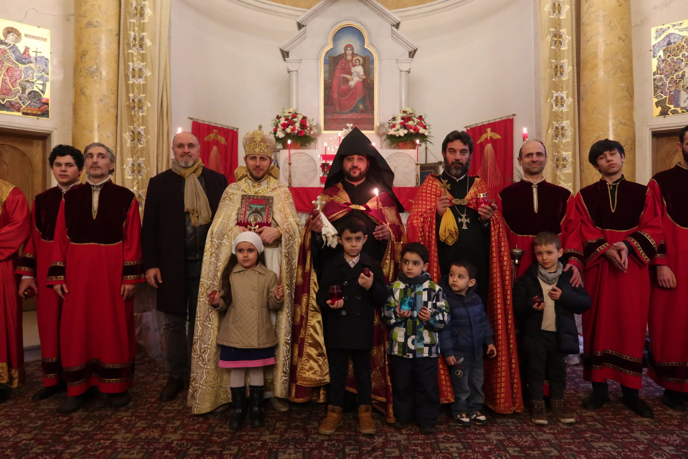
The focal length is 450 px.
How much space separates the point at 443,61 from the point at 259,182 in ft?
26.2

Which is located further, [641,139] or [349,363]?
[641,139]

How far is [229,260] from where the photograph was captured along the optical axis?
3.58 metres

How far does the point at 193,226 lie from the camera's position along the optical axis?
3.95 m

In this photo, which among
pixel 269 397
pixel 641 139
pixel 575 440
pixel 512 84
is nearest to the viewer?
pixel 575 440

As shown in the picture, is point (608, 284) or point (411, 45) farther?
point (411, 45)

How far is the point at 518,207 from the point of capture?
12.8 feet

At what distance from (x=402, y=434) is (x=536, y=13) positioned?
677cm

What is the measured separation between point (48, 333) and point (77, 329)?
1.30ft

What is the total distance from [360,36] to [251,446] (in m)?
8.51

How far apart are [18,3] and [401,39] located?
21.5ft

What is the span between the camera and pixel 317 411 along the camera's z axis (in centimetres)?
366

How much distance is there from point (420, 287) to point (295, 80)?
716cm

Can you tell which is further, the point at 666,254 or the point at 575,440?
the point at 666,254

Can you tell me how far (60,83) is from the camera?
6.35 m

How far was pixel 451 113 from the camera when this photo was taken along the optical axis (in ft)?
33.6

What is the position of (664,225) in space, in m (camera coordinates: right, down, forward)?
(2.74, -0.04, 3.86)

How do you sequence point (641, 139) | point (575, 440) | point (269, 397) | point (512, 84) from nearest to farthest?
point (575, 440) < point (269, 397) < point (641, 139) < point (512, 84)

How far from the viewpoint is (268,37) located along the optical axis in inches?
415

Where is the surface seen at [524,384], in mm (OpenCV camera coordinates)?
(1505, 1293, 3754)

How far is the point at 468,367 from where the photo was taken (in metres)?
3.45

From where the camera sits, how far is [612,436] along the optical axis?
3.22m

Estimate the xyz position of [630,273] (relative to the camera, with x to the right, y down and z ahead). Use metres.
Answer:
(2.37, 0.36, 3.73)
